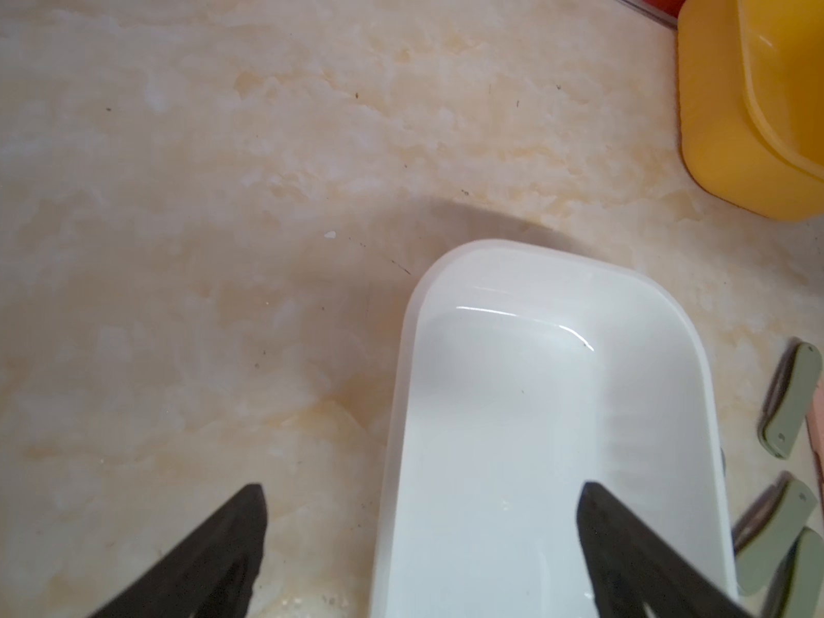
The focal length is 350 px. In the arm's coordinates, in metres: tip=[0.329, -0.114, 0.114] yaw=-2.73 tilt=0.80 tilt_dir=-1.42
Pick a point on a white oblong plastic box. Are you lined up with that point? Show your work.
White oblong plastic box: at (553, 389)
Going straight down, the gripper lands at: (371, 459)
Error right in the picture ≈ 0.118 m
Error up in the picture ≈ 0.036 m
Picture right, in the arm's axes = (cos(yaw), sin(yaw)) = (cos(-2.73), sin(-2.73)) = (-0.916, -0.400)
Picture up, in the arm's axes = (-sin(yaw), cos(yaw)) = (0.400, -0.916)
Move = error right × picture right + error up × picture up = 0.118 × (-0.916, -0.400) + 0.036 × (0.400, -0.916) = (-0.094, -0.080) m
New position = tip + move = (0.329, -0.114) + (-0.094, -0.080) = (0.235, -0.194) m
Length of the move = √((-0.094)² + (-0.080)²) = 0.123 m
Lined up (within 0.02 m)? 0.123 ≥ 0.02, so no
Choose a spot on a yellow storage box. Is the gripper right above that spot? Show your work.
Yellow storage box: at (752, 134)
Going straight down, the gripper lands at: (371, 459)
Error right in the picture ≈ 0.265 m
Error up in the picture ≈ 0.204 m
Picture right, in the arm's axes = (cos(yaw), sin(yaw)) = (cos(-2.73), sin(-2.73)) = (-0.916, -0.400)
Picture up, in the arm's axes = (-sin(yaw), cos(yaw)) = (0.400, -0.916)
Move = error right × picture right + error up × picture up = 0.265 × (-0.916, -0.400) + 0.204 × (0.400, -0.916) = (-0.161, -0.293) m
New position = tip + move = (0.329, -0.114) + (-0.161, -0.293) = (0.168, -0.407) m
Length of the move = √((-0.161)² + (-0.293)²) = 0.334 m
Lined up (within 0.02 m)? 0.334 ≥ 0.02, so no
